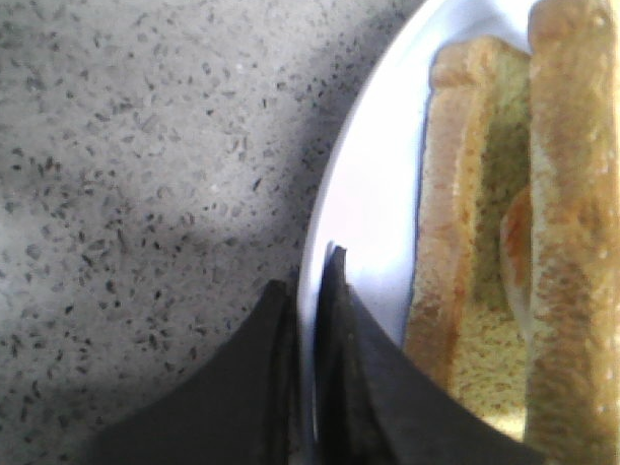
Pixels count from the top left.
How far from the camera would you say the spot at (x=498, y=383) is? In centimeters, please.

About 14.1 cm.

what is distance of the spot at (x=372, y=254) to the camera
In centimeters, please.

About 14.7 cm.

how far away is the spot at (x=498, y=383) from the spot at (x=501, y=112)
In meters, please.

About 0.075 m.

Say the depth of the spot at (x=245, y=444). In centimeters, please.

About 5.9 cm.

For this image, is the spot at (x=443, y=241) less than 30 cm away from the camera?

Yep.

